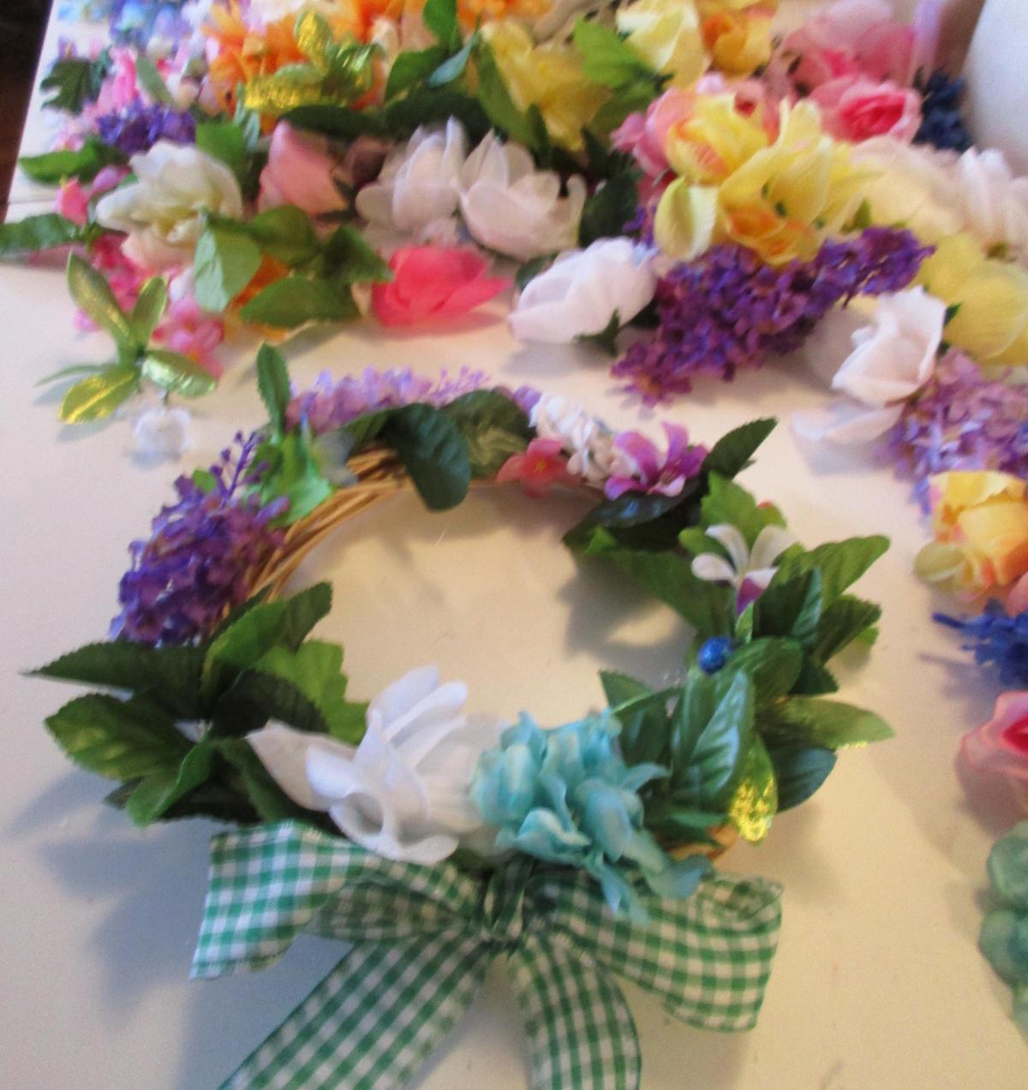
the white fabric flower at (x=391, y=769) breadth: 0.070 m.
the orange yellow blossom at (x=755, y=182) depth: 0.582 m.
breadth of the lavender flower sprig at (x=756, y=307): 0.049 m.
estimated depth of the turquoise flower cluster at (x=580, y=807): 0.420 m.
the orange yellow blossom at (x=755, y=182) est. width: 0.085 m.
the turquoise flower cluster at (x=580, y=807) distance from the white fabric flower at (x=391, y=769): 0.059 m.
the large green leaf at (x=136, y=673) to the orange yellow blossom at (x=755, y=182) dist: 0.325 m.
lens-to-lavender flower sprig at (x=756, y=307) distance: 0.588 m.
